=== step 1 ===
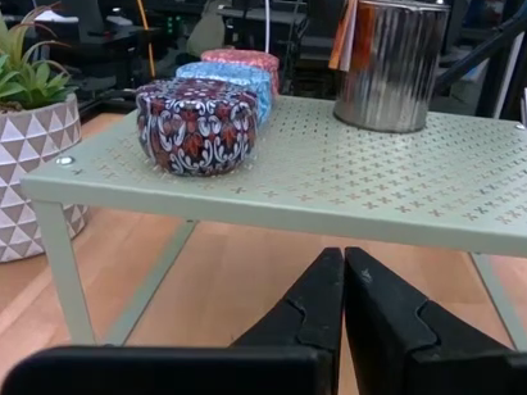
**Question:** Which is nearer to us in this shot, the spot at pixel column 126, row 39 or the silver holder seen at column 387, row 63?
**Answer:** The silver holder seen at column 387, row 63.

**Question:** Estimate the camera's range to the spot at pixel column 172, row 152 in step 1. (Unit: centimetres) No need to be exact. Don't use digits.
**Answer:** Twenty centimetres.

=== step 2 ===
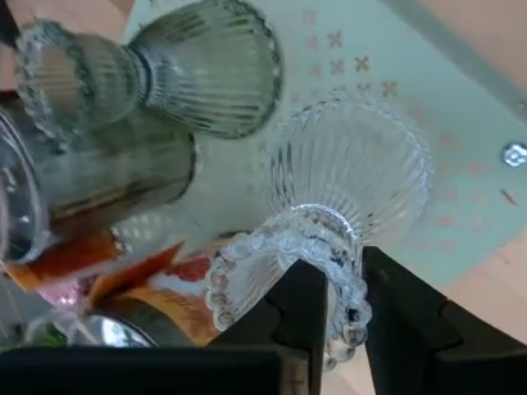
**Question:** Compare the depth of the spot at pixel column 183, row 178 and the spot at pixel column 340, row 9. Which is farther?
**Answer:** The spot at pixel column 183, row 178.

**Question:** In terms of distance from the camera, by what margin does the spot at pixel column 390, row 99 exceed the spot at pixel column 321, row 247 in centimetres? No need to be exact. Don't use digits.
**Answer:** Seven centimetres.

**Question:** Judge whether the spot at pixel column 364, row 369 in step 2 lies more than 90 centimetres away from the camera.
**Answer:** No.

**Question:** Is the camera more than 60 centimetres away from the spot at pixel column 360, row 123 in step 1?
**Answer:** No.

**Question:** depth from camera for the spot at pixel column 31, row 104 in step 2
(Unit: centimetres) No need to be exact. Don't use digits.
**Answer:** Fifteen centimetres.

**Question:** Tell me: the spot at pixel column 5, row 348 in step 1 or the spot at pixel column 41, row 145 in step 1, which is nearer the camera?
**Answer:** The spot at pixel column 5, row 348 in step 1.

